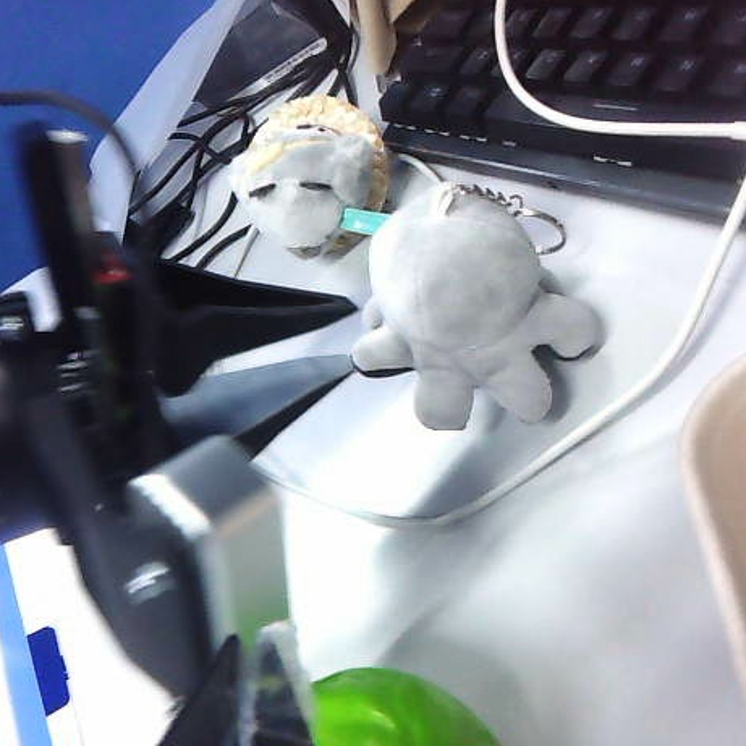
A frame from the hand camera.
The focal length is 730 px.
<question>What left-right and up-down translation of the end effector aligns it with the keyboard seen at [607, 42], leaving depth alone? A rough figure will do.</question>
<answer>right 4 inches, then up 1 inch</answer>
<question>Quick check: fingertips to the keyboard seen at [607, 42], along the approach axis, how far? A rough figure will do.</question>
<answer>9 inches</answer>
